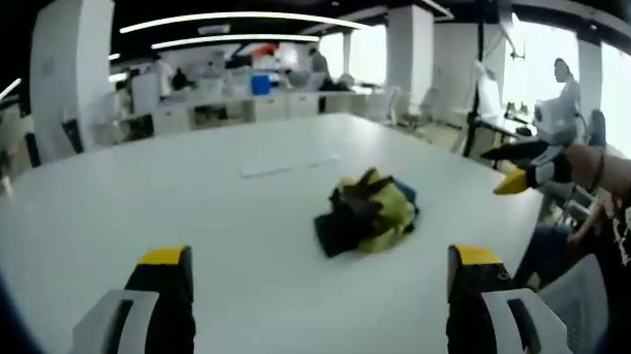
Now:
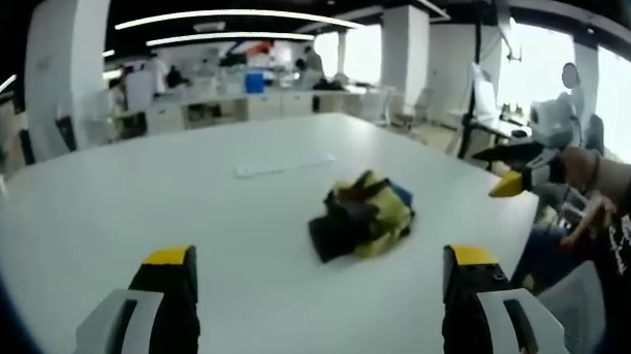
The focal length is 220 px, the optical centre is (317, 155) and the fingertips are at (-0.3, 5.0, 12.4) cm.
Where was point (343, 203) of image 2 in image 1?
[348, 200]
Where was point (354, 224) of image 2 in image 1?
[358, 220]
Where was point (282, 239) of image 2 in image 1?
[287, 236]
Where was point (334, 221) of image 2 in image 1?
[338, 217]
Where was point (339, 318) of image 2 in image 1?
[342, 312]
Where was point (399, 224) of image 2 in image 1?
[402, 220]
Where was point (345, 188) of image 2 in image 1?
[350, 185]
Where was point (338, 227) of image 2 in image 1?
[342, 223]
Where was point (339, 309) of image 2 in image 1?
[342, 303]
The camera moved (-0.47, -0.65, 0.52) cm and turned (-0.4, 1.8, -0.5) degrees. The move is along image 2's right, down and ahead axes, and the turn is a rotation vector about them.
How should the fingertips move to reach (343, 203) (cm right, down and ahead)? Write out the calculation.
In image 1: (348, 200)
Lens distortion: small
Without the rotation = (348, 200) rotated by (0.4, -1.8, 0.5) degrees = (341, 198)
Parallax in y = 198 − 203 = -5 px, too small to triangulate
Estimated depth ≈ 33.3 cm
Right of the camera = (x − centre x) × depth / focal length = (343 − 317) × 33.3 / 220 = 3.9 cm
Down from the camera = (y − centre y) × depth / focal length = (203 − 155) × 33.3 / 220 = 7.3 cm
Offset = (right, down, depth) − fingertips = (3.9, 7.3, 33.3) − (-0.3, 5.0, 12.4) = (4.2, 2.3, 20.9) cm
If I closed now, would that point be between the fingertips? no
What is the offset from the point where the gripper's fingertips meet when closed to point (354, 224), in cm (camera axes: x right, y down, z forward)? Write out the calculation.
In image 1: (358, 220)
Lens distortion: small
Without the rotation = (358, 220) rotated by (0.4, -1.8, 0.5) degrees = (350, 218)
Parallax in y = 218 − 224 = -6 px, too small to triangulate
Estimated depth ≈ 31.7 cm
Right of the camera ≈ 5.5 cm
Down from the camera ≈ 10.3 cm
Offset = (right, down, depth) − fingertips = (5.5, 10.3, 31.7) − (-0.3, 5.0, 12.4) = (5.8, 5.3, 19.3) cm
If I closed now, would that point be between the fingertips? no
